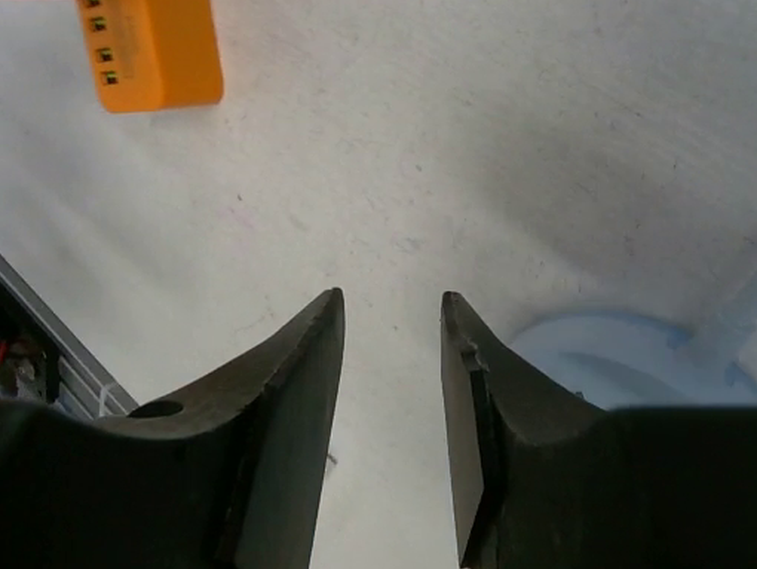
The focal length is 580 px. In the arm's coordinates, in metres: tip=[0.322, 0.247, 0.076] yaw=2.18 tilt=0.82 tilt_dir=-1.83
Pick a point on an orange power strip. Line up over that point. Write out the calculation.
Orange power strip: pixel (146, 25)
Going straight down, the gripper lands at: (498, 246)
Gap right in the picture ≈ -0.136 m
Gap up in the picture ≈ 0.072 m
Picture right, in the arm's axes = (cos(yaw), sin(yaw)) = (cos(2.18), sin(2.18)) = (-0.572, 0.820)
Picture up, in the arm's axes = (-sin(yaw), cos(yaw)) = (-0.820, -0.572)
Move = gap right × picture right + gap up × picture up = -0.136 × (-0.572, 0.820) + 0.072 × (-0.820, -0.572) = (0.019, -0.153) m
Target = tip + move = (0.322, 0.247) + (0.019, -0.153) = (0.341, 0.094) m
Length of the move = √(0.019² + (-0.153)²) = 0.154 m
Lined up to begin with (within 0.02 m)? 0.154 ≥ 0.02, so no
